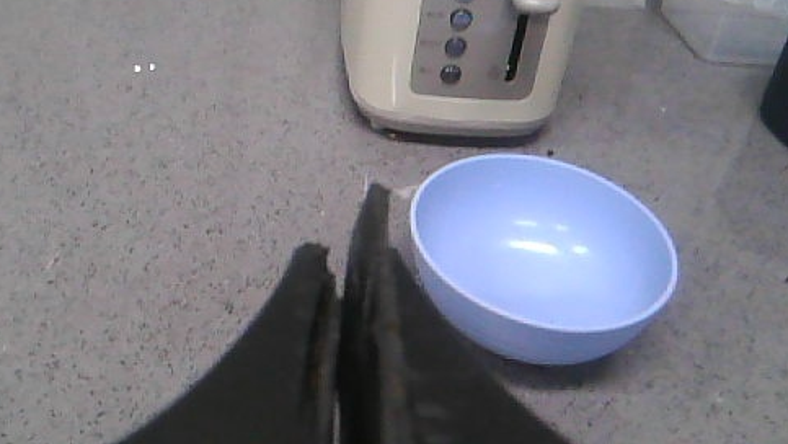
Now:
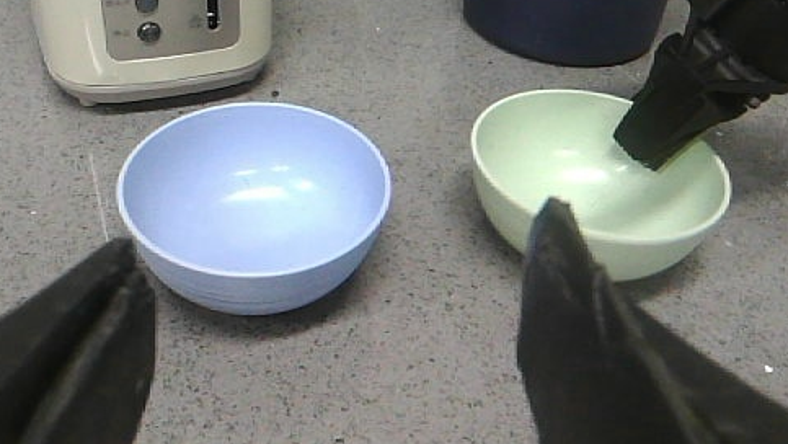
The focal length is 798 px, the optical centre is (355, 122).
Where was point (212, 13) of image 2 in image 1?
[511, 67]
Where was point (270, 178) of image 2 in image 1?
[542, 233]
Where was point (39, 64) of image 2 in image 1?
[340, 84]
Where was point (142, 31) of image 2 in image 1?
[444, 72]
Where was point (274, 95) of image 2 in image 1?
[550, 154]
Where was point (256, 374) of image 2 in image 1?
hidden
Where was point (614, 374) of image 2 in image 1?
on the gripper
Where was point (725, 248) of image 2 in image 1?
out of view
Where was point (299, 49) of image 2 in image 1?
[578, 115]
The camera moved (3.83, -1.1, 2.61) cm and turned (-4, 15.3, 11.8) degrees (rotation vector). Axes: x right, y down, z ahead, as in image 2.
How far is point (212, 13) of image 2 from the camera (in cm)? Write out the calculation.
In image 1: (511, 67)
Lens distortion: small
With the camera's turn undone = (511, 67) rotated by (4, -15.3, -11.8) degrees = (277, 3)
Disparity in x = 277 - 212 = 65 px
Pixels from centre = 277 - 355 = -78 px
Depth = (focal length * move right - pixels from centre * move ahead) / disparity = (798 * 3.83 - (-78) * 2.61) / 65 = (3056.34 - (-203.58)) / 65 = 3259.92 / 65 = 50.2 cm
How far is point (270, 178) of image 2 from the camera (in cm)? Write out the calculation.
In image 1: (542, 233)
Lens distortion: small
With the camera's turn undone = (542, 233) rotated by (4, -15.3, -11.8) degrees = (339, 157)
Disparity in x = 339 - 270 = 69 px
Pixels from centre = 339 - 355 = -16 px
Depth = (focal length * move right - pixels from centre * move ahead) / disparity = (798 * 3.83 - (-16) * 2.61) / 69 = (3056.34 - (-41.76)) / 69 = 3098.1 / 69 = 44.9 cm
